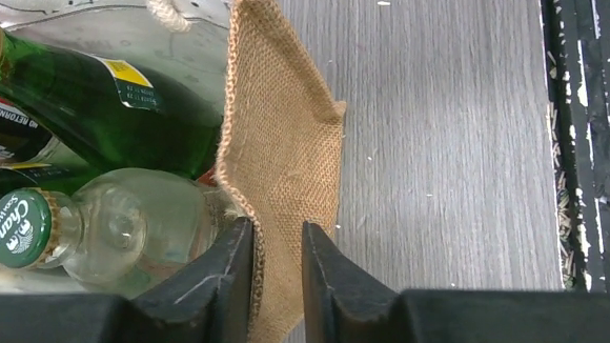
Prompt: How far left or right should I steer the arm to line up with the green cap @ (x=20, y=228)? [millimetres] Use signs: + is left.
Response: 84

